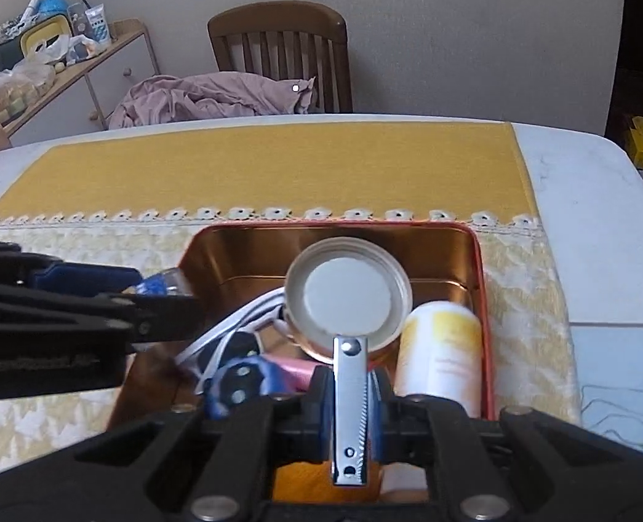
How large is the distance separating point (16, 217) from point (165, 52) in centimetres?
88.5

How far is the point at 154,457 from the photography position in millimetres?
68

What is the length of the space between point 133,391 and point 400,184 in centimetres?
28.5

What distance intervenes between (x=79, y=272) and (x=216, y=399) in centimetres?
9.0

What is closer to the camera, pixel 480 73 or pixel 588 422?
pixel 588 422

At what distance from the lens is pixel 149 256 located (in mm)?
390

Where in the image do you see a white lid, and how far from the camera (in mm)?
(347, 296), 269 mm

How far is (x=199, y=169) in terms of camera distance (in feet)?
1.576

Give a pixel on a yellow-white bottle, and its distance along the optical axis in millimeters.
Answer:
[442,348], 217 millimeters

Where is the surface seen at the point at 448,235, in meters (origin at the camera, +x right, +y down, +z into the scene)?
(0.077, -0.016, 0.272)

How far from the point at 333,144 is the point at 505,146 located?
17.9 cm

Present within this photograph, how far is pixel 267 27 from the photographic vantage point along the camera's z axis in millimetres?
1036

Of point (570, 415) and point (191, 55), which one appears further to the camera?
point (191, 55)

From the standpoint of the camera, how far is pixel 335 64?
0.936 meters

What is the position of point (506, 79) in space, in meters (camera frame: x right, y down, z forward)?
(0.474, -0.480, 1.061)

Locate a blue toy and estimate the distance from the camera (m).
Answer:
(239,382), 0.218 m

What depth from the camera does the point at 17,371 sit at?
0.306 feet

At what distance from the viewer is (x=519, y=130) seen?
45.5 cm

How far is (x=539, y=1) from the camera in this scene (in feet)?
2.933

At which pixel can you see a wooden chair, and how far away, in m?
[282, 53], 1.091 m

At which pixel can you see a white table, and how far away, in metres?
(608,219), 0.339 metres

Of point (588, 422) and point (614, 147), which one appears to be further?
point (614, 147)

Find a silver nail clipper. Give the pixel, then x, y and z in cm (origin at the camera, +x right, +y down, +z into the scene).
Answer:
[351, 407], at (0.7, 3.7, 11.3)
